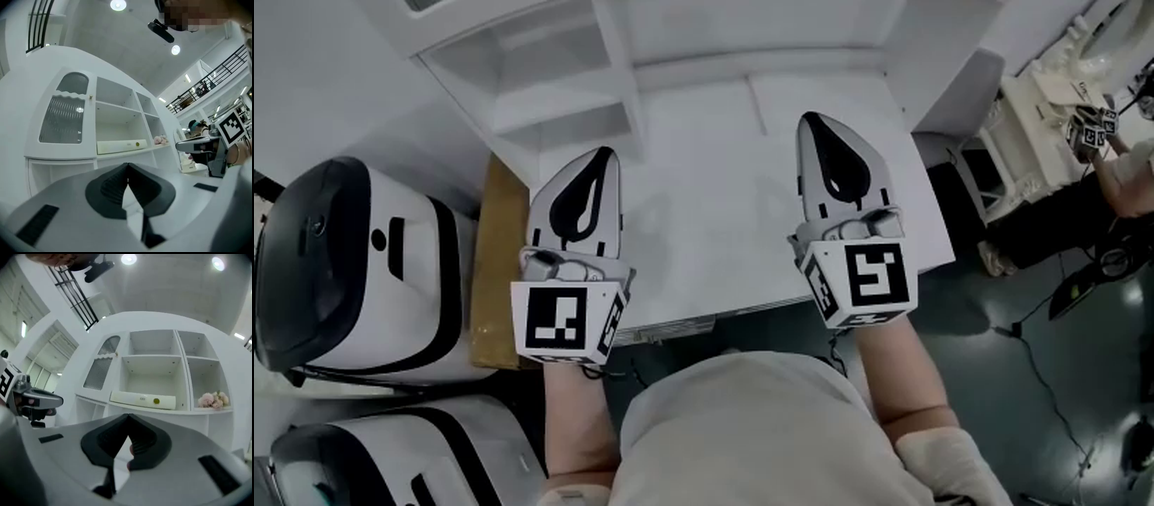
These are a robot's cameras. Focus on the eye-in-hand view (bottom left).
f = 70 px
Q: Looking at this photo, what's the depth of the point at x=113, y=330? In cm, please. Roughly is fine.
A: 122 cm.
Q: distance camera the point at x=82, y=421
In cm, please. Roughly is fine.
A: 51 cm.
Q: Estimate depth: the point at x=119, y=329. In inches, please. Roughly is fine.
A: 46 in.
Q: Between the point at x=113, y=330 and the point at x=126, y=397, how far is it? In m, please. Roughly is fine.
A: 1.33 m.
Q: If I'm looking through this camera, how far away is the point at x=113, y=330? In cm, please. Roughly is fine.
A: 122 cm.
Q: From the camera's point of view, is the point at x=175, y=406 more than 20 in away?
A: No.
